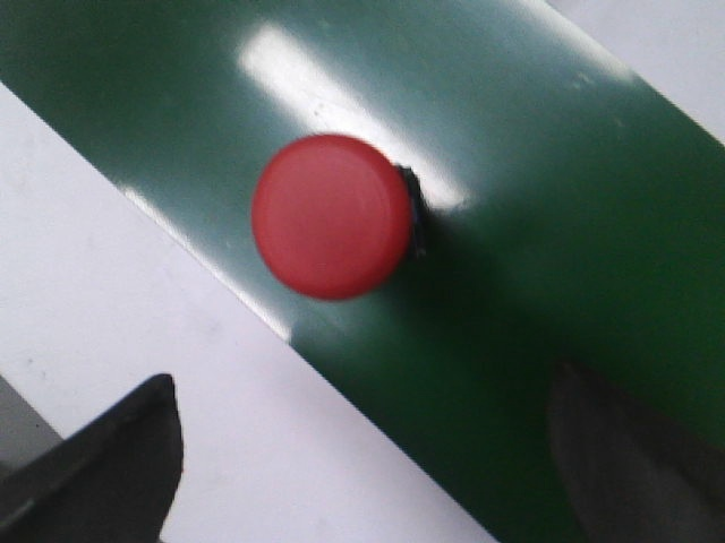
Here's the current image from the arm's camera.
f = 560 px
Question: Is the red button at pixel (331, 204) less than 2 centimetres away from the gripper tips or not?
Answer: no

